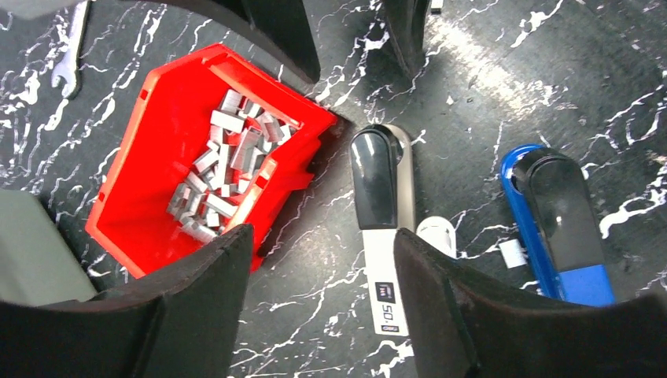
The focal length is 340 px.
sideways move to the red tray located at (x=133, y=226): Left by 6.4 inches.
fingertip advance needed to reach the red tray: 3.2 inches.
